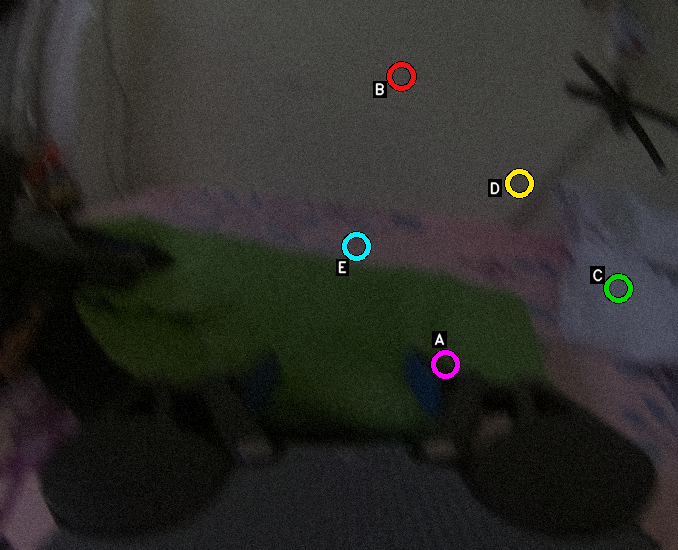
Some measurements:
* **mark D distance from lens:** 38.8 cm
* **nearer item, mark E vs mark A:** mark A
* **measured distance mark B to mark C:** 38.9 cm
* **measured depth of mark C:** 20.2 cm
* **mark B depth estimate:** 38.4 cm
